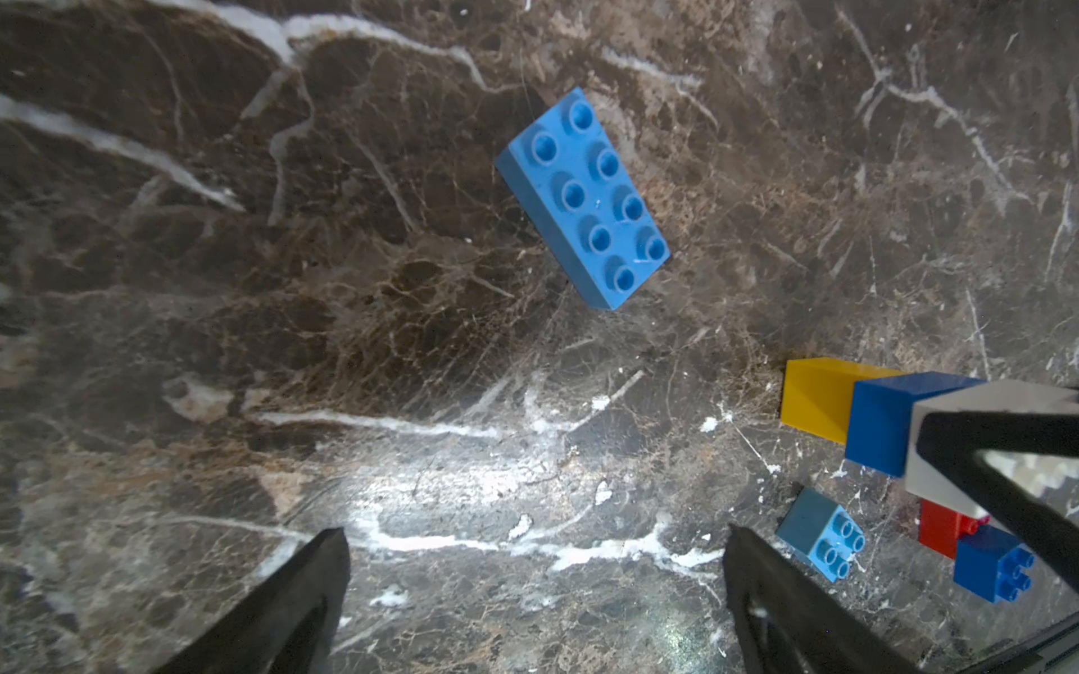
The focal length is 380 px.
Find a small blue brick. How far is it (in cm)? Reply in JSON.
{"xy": [560, 164], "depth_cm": 12.2}
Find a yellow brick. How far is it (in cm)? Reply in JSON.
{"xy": [818, 382], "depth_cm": 18.0}
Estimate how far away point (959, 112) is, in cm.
22.1
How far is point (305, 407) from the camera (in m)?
0.123
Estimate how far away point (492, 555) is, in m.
0.154
